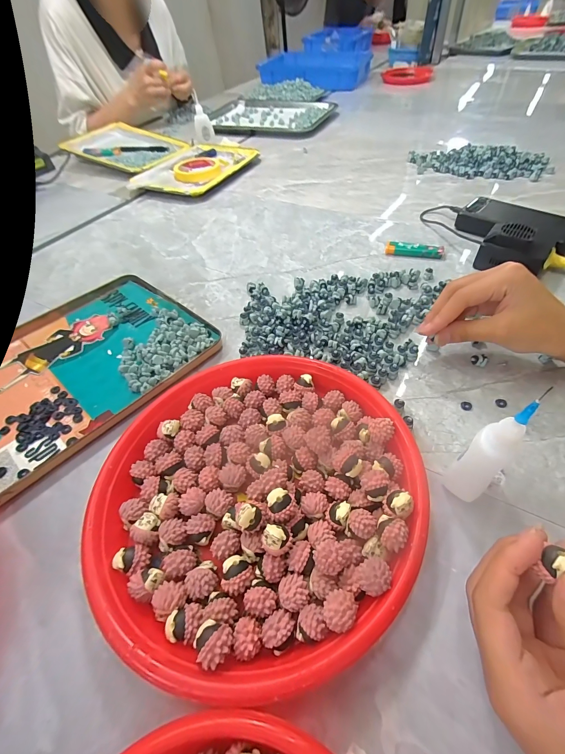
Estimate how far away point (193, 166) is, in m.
0.660
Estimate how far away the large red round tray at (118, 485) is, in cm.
23.3
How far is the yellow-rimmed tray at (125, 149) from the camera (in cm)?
73.1
